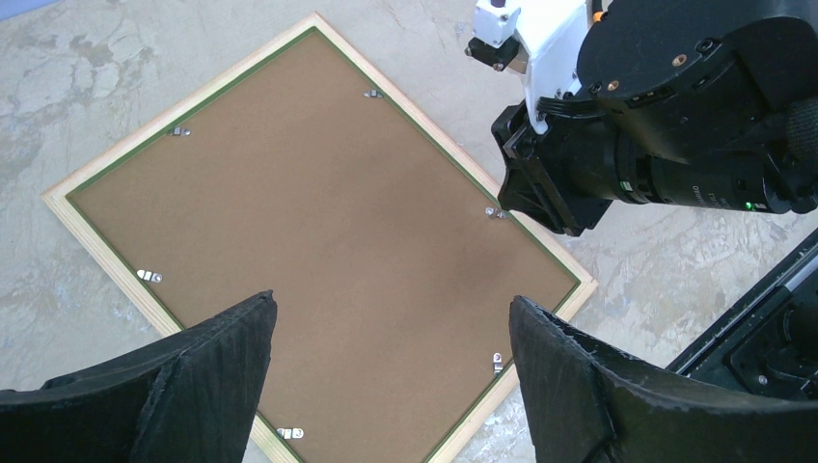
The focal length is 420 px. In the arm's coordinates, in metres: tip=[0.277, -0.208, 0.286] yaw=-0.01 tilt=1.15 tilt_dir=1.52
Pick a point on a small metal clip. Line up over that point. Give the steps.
Small metal clip: at (146, 275)
Going straight down, the gripper lands at: (377, 342)
Gap right in the picture ≈ -0.217 m
Gap up in the picture ≈ 0.059 m
Picture right, in the arm's axes = (cos(yaw), sin(yaw)) = (cos(-0.01), sin(-0.01)) = (1.000, -0.010)
Picture up, in the arm's axes = (-sin(yaw), cos(yaw)) = (0.010, 1.000)
Move = gap right * picture right + gap up * picture up = -0.217 * (1.000, -0.010) + 0.059 * (0.010, 1.000) = (-0.216, 0.061) m
Goal = tip + move = (0.277, -0.208) + (-0.216, 0.061) = (0.061, -0.147) m
Length of the move = sqrt((-0.216)^2 + 0.061^2) = 0.224 m
Lined up before the move (within 0.02 m)? 0.224 >= 0.02, so no
